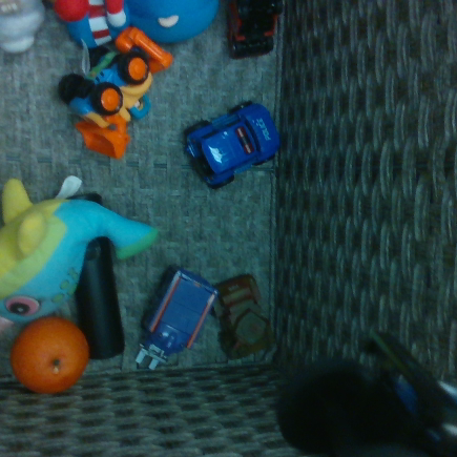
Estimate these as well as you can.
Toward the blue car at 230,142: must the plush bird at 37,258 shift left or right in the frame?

right

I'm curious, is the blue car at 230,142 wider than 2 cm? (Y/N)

Y

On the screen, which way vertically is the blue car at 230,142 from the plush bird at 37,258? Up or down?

up

